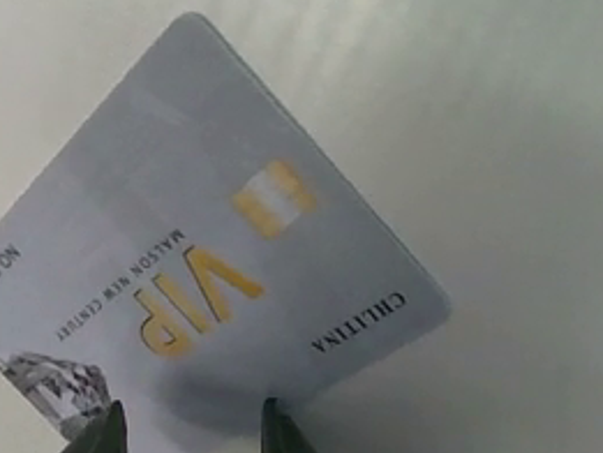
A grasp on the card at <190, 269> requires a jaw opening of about 5.4 centimetres.
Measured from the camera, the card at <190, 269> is 14.1 centimetres away.
